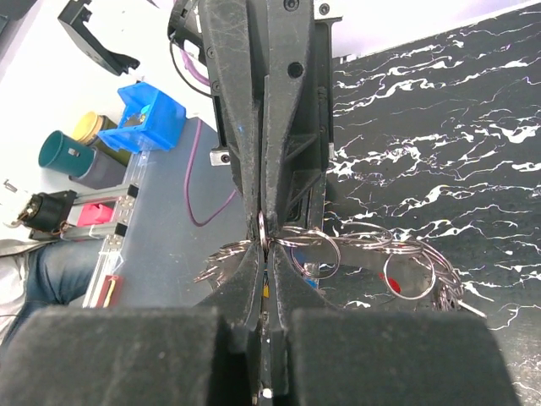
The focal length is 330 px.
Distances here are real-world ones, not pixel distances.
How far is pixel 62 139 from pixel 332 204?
6.633ft

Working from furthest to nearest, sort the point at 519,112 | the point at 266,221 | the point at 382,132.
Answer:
the point at 382,132
the point at 519,112
the point at 266,221

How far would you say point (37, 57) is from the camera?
205.1 cm

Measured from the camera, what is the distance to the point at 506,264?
412 mm

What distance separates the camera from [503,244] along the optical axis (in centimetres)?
42.1

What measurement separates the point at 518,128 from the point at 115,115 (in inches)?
100.07

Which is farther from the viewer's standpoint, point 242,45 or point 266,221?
point 242,45

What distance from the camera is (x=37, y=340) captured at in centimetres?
3.1

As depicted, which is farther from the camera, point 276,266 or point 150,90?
point 150,90

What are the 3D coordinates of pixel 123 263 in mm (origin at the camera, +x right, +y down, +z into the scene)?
(-356, 138, 800)

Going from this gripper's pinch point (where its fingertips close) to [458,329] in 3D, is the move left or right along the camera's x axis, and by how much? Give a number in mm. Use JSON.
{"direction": "right", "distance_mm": 20}

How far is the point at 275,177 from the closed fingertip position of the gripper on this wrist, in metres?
0.033

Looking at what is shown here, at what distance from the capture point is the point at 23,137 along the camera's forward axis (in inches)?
81.00

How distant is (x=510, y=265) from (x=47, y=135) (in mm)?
2536

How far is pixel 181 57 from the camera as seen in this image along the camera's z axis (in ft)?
1.094

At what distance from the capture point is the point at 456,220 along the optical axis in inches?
18.12

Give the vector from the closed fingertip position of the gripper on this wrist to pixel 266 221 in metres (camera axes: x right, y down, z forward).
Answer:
(0.000, -0.013, -0.008)

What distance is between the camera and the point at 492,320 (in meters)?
0.397

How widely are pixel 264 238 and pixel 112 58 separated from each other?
381 millimetres

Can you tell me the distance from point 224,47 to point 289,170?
6.9 centimetres

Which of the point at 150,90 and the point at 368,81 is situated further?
the point at 150,90

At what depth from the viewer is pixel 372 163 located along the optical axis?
562 mm

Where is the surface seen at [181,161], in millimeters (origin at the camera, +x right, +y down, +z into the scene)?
(-227, -112, 838)

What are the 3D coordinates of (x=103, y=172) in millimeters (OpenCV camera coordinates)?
(-1104, -226, 2173)

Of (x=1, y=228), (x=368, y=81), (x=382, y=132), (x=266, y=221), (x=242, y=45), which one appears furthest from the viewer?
(x=1, y=228)

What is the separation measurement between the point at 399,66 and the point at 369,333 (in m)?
0.680

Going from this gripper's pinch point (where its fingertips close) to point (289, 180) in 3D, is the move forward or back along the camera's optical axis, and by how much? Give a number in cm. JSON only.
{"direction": "forward", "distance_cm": 2.6}
